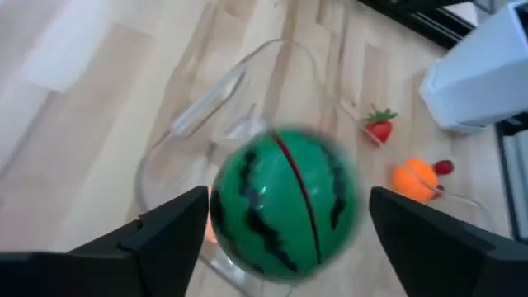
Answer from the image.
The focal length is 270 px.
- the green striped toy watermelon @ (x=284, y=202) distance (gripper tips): 2 cm
